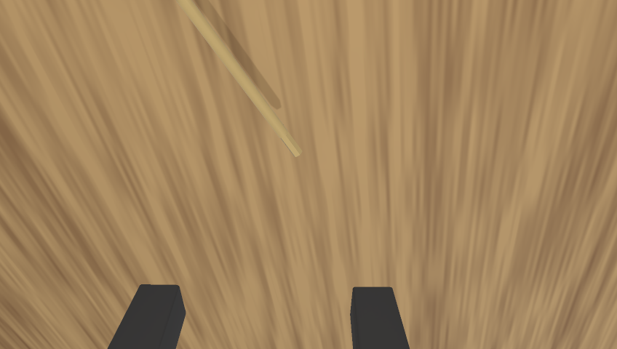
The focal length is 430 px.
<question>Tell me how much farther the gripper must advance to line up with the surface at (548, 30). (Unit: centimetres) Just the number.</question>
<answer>7.9</answer>
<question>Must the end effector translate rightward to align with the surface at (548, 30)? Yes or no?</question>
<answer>Yes.</answer>
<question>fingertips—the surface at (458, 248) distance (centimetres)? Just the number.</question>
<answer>13.0</answer>
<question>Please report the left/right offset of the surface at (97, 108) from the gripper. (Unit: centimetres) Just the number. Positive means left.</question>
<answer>7.1</answer>
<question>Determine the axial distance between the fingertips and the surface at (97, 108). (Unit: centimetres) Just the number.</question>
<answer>7.9</answer>
